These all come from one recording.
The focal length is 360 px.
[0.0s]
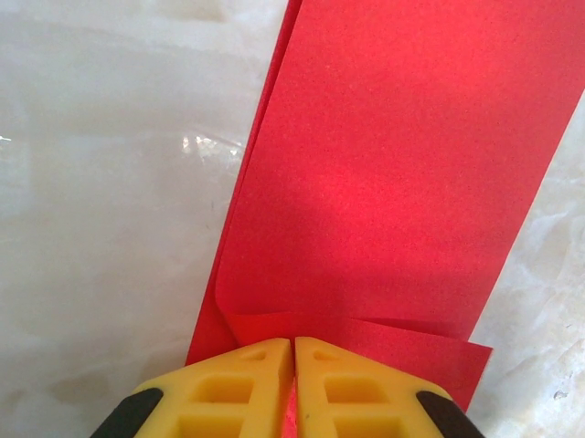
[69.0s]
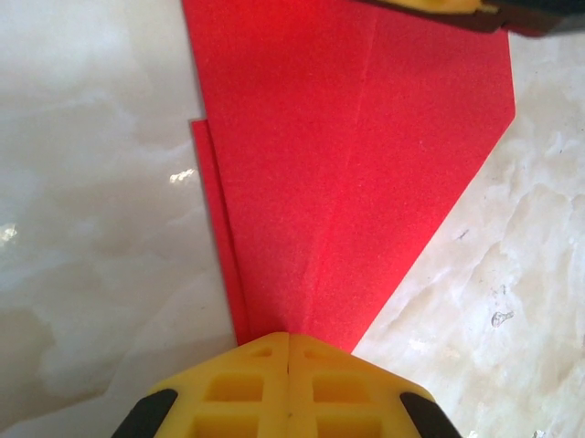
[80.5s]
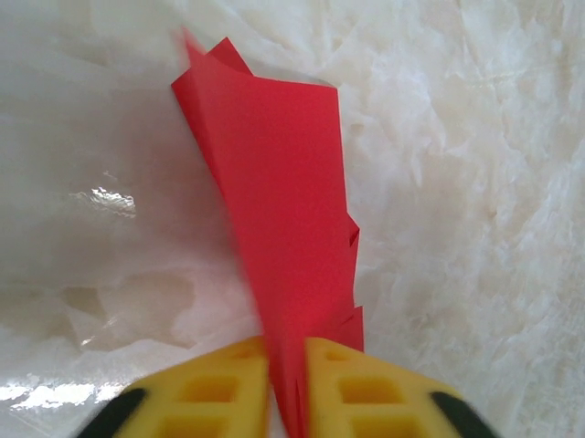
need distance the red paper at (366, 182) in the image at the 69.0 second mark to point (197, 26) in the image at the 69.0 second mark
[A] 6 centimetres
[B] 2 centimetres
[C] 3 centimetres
[A] 6 centimetres

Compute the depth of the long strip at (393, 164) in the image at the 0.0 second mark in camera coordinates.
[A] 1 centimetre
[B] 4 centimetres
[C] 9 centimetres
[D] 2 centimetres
[C] 9 centimetres

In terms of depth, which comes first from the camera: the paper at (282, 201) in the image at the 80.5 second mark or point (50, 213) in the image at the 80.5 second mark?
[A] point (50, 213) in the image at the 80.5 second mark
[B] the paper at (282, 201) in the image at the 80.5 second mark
[A] point (50, 213) in the image at the 80.5 second mark

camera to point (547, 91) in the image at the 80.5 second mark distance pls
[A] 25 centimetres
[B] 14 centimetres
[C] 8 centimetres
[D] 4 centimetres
[A] 25 centimetres

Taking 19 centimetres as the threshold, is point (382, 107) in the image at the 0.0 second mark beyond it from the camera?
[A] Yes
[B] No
[B] No

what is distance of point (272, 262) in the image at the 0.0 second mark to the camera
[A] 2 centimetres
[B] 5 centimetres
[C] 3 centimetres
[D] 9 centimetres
[D] 9 centimetres

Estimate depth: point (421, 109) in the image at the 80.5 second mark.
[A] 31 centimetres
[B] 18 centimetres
[B] 18 centimetres

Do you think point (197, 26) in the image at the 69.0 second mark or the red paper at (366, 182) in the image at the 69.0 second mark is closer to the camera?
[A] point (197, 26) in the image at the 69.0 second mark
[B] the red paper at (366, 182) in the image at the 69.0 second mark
[A] point (197, 26) in the image at the 69.0 second mark

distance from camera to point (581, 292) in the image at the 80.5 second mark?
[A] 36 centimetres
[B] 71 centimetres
[A] 36 centimetres

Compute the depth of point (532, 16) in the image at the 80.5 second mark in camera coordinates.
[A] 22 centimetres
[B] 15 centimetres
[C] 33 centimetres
[A] 22 centimetres

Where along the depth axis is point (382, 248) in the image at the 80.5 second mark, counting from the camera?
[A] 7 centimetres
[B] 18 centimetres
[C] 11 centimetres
[B] 18 centimetres

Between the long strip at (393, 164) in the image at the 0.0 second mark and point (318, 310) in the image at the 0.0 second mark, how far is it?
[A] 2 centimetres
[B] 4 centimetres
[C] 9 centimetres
[B] 4 centimetres

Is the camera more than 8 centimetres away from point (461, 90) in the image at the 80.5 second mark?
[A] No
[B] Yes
[B] Yes

